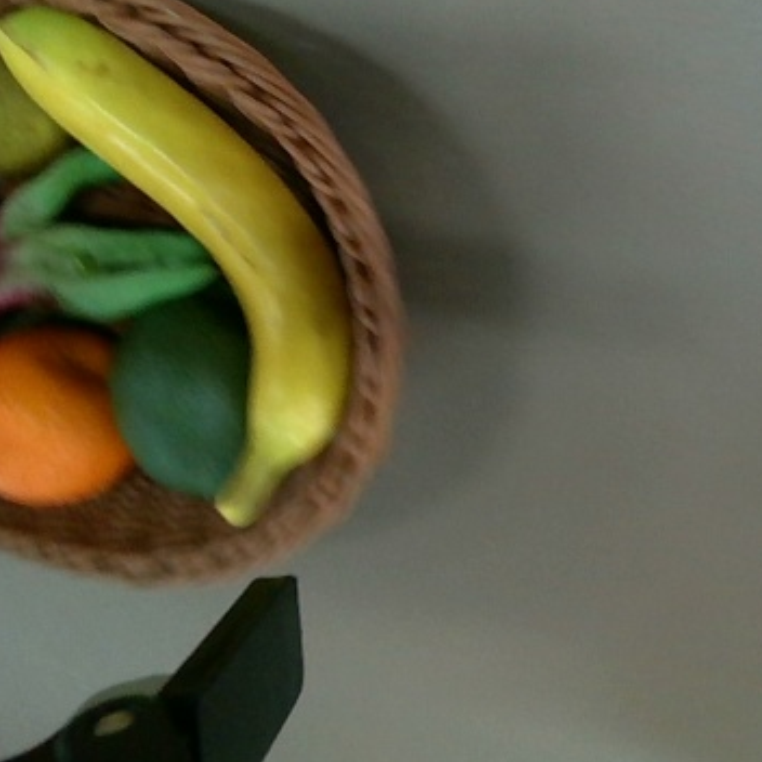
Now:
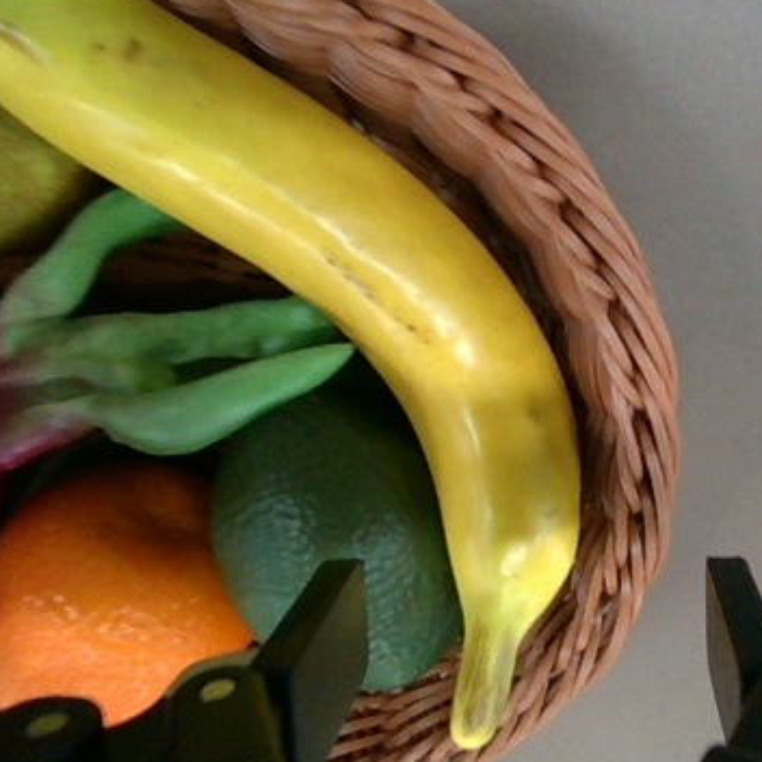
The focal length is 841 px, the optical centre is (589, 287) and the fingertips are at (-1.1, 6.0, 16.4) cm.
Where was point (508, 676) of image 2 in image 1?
[271, 489]
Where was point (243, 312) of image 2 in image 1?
[153, 236]
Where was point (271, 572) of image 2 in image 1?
[140, 403]
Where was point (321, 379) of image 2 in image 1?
[196, 288]
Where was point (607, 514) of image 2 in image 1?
[351, 401]
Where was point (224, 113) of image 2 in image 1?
[150, 114]
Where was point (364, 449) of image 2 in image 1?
[213, 337]
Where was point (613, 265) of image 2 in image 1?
[363, 243]
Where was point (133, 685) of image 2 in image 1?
[44, 463]
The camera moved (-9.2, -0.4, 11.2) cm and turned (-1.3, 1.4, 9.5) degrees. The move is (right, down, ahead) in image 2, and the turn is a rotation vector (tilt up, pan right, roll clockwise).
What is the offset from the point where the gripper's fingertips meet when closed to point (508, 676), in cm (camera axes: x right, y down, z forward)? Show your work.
Match in image 1: (271, 489)
Lens distortion: small
With the camera's turn undone = (271, 489) rotated by (1.3, -1.4, -9.5) degrees = (286, 522)
Shift in x = 286 − 508 = -222 px
Pixels from centre = 286 − 589 = -303 px
Depth = (focal length × move right − pixels from centre × move ahead) / shift = (841 × (-9.2) − (-303) × 11.2) / (-222) = (-7737.2 − (-3393.6)) / (-222) = -4343.6 / (-222) = 19.6 cm
Right of the camera = (x − centre x) × depth / focal length = (508 − 589) × 19.6 / 841 = -1.9 cm
Down from the camera = (y − centre y) × depth / focal length = (676 − 287) × 19.6 / 841 = 9.1 cm
Offset = (right, down, depth) − fingertips = (-1.9, 9.1, 19.6) − (-1.1, 6.0, 16.4) = (-0.8, 3.1, 3.2) cm
Between the fingers? no
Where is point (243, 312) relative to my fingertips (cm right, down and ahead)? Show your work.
Match in image 1: (153, 236)
Lens distortion: small
With the camera's turn undone = (153, 236) rotated by (1.3, -1.4, -9.5) degrees = (122, 292)
Shift in x = 122 − 243 = -121 px
Pixels from centre = 122 − 589 = -467 px
Depth = (focal length × move right − pixels from centre × move ahead) / shift = (841 × (-9.2) − (-467) × 11.2) / (-121) = (-7737.2 − (-5230.4)) / (-121) = -2506.8 / (-121) = 20.7 cm
Right of the camera = (x − centre x) × depth / focal length = (243 − 589) × 20.7 / 841 = -8.5 cm
Down from the camera = (y − centre y) × depth / focal length = (312 − 287) × 20.7 / 841 = 0.6 cm
Offset = (right, down, depth) − fingertips = (-8.5, 0.6, 20.7) − (-1.1, 6.0, 16.4) = (-7.4, -5.4, 4.3) cm
Between the fingers? no
